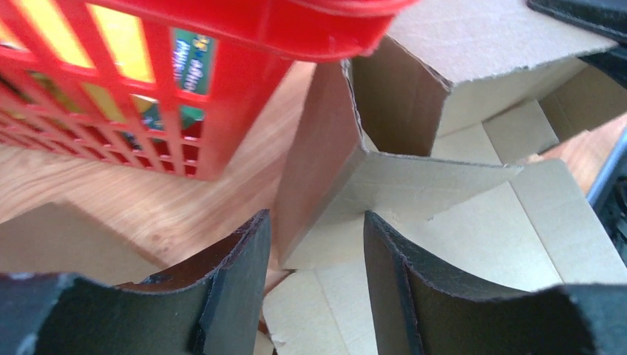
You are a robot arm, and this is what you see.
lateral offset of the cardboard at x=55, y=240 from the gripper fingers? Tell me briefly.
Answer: I'd say 15.1 cm to the left.
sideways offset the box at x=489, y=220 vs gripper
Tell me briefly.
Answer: My estimate is 18.1 cm to the right.
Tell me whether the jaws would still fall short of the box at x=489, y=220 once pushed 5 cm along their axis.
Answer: yep
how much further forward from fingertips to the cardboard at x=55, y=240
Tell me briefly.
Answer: 0.7 cm more.
